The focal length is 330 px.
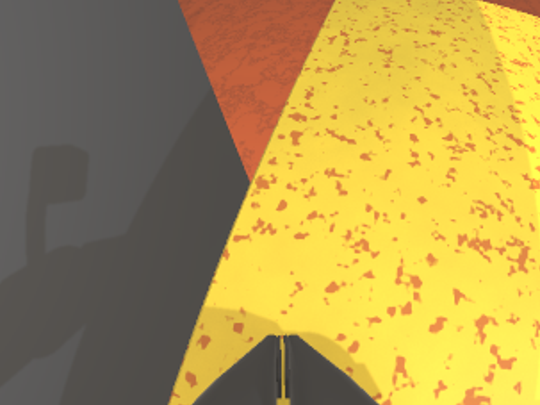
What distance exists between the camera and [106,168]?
1.198 feet

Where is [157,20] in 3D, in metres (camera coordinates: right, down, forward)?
(-0.154, -0.256, 0.394)

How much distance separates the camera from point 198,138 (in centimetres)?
55.2

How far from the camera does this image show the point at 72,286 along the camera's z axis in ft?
1.07

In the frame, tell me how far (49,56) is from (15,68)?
0.135ft

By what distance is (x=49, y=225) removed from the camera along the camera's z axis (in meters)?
0.29

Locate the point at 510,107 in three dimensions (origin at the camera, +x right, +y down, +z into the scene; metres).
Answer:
(0.160, -0.070, 0.176)

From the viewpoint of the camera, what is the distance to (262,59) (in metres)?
1.98

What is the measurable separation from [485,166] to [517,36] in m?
0.20

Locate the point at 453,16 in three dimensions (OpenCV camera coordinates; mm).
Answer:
(173, -188, 254)

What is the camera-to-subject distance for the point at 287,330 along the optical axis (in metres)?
0.13

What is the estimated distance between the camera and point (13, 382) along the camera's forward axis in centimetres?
23.6

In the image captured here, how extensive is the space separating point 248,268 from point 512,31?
33.1 centimetres

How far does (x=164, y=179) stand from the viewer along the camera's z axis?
1.579 feet

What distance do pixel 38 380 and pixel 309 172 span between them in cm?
36.7

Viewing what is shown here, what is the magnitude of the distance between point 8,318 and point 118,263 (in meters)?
0.17

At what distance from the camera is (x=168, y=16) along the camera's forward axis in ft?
1.35
